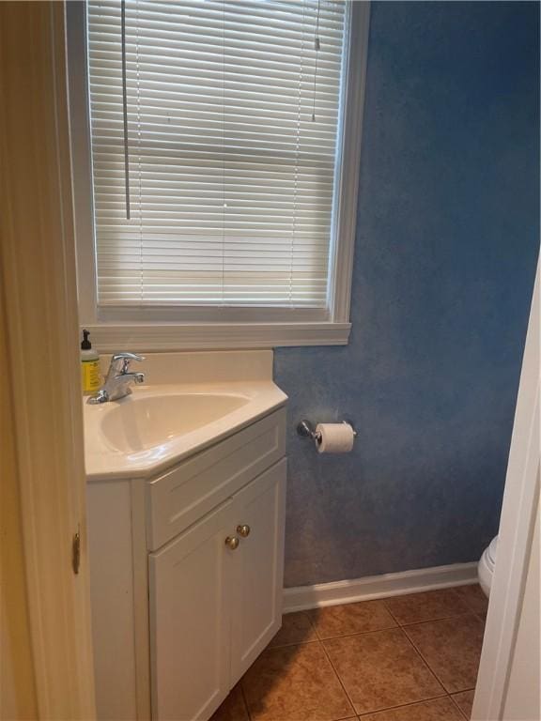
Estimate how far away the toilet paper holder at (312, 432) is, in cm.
179.9
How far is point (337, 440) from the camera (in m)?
1.723
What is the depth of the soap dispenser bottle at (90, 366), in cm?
146.2
